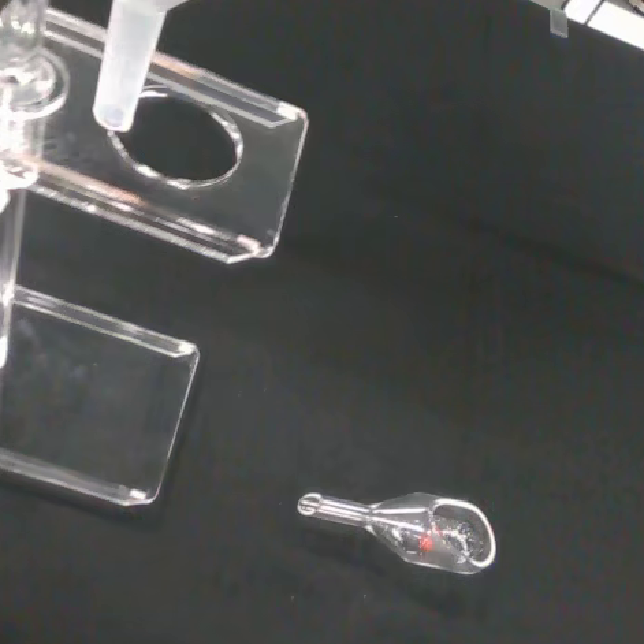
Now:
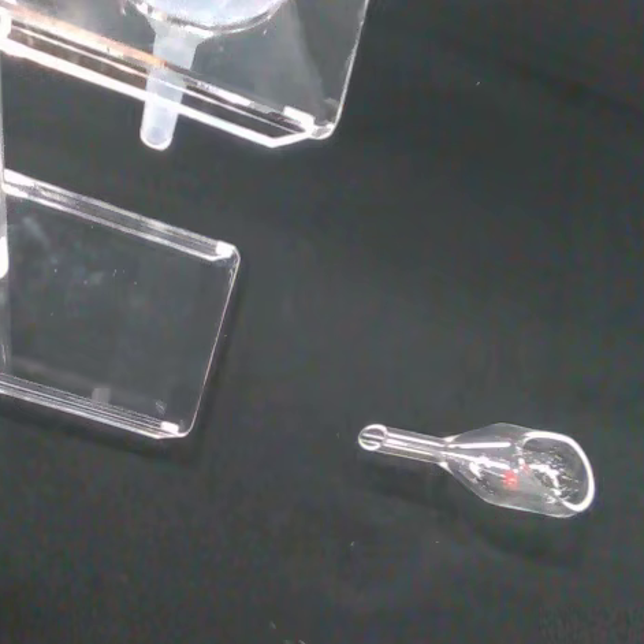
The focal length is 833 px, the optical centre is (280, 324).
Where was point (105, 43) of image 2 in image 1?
[109, 189]
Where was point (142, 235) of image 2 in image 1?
[117, 335]
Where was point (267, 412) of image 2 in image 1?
[220, 484]
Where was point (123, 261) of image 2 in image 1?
[100, 357]
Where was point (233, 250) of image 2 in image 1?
[193, 348]
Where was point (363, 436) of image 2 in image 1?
[301, 503]
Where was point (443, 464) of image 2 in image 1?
[369, 527]
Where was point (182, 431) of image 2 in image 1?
[148, 498]
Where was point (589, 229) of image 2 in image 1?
[491, 335]
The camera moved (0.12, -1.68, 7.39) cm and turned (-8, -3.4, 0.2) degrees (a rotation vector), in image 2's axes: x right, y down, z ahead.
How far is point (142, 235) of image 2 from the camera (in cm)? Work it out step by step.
In image 1: (117, 335)
Lens distortion: small
With the camera's turn undone = (117, 335) rotated by (8, 3.4, -0.2) degrees = (167, 219)
Disparity in x = 167 - 142 = 25 px
Pixels from centre = 167 - 280 = -113 px
Depth = (focal length · move right - pixels from centre · move ahead) / disparity = (833 · 0.12 - (-113) · 7.39) / 25 = (99.96 - (-835.07)) / 25 = 935.03 / 25 = 37.4 cm
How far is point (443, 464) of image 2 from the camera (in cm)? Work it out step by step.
In image 1: (369, 527)
Lens distortion: small
With the camera's turn undone = (369, 527) rotated by (8, 3.4, -0.2) degrees = (417, 408)
Disparity in y = 408 - 464 = -56 px
Pixels from centre = 408 - 324 = 84 px
Depth = (focal length · move down - pixels from centre · move ahead) / disparity = (833 · (-1.68) - 84 · 7.39) / (-56) = (-1399.44 - 620.76) / (-56) = -2020.2 / (-56) = 36.1 cm
